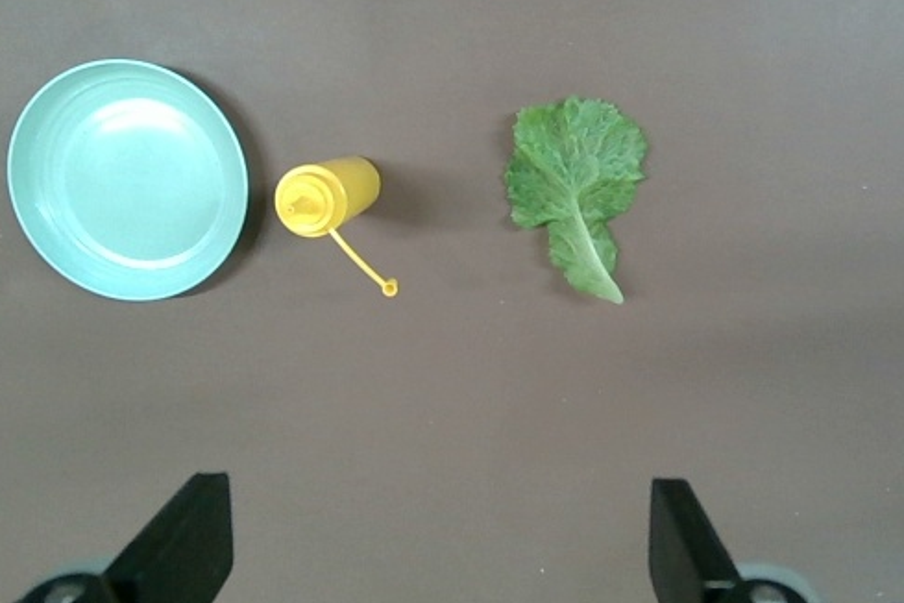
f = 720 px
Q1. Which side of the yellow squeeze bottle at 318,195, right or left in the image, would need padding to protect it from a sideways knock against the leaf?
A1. Right

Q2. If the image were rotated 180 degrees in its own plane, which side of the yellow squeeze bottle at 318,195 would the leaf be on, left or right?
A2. Left

